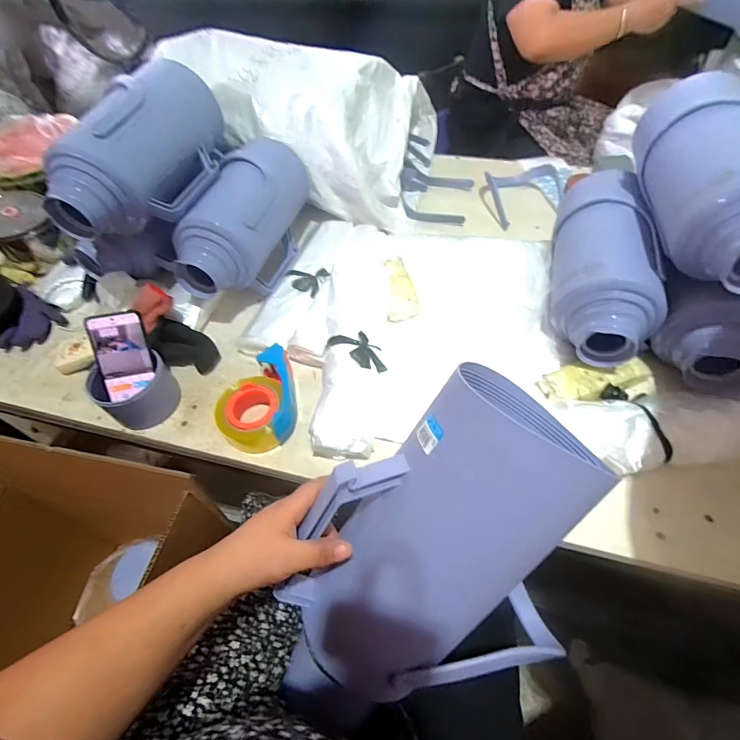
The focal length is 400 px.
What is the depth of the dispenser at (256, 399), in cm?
61.8
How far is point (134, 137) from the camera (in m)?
0.59
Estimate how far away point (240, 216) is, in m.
0.68
